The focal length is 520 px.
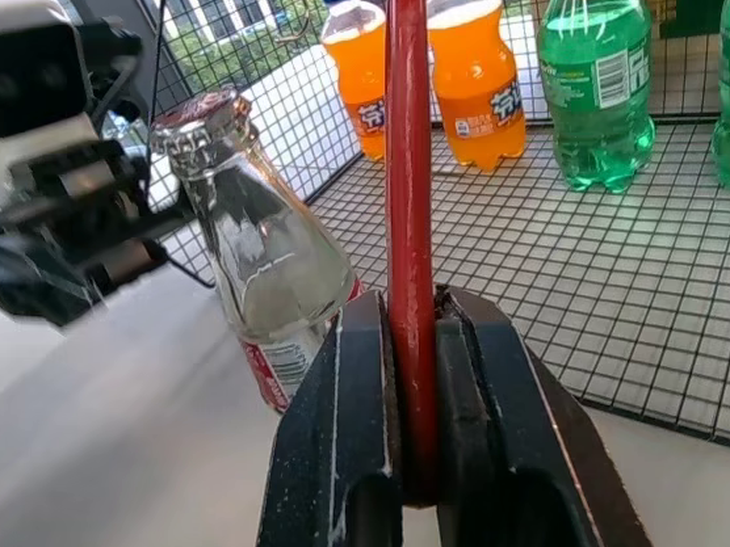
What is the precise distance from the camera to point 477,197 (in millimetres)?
373

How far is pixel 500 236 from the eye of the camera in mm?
331

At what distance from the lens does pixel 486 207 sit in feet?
1.180

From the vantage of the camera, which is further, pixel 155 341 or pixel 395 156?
pixel 155 341

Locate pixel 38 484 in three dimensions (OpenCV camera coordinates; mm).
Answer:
(-195, 127, 308)

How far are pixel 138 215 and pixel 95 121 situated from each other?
1.83 inches

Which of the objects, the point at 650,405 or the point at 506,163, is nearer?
the point at 650,405

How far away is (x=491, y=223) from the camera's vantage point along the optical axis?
0.345 m

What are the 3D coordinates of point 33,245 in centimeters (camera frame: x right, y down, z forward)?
(-11.5, -1.0, 17.6)

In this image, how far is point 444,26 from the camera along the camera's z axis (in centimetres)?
34.2

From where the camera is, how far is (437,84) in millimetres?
369

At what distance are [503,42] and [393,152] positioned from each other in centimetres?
30.8

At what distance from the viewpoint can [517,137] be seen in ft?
1.251

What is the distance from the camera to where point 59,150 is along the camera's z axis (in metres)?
0.205

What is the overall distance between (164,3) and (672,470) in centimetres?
37.4

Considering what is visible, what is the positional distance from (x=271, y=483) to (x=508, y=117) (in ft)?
1.159

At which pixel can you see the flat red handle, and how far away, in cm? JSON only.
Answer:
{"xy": [410, 245], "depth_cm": 7.8}

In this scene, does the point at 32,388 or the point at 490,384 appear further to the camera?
the point at 32,388
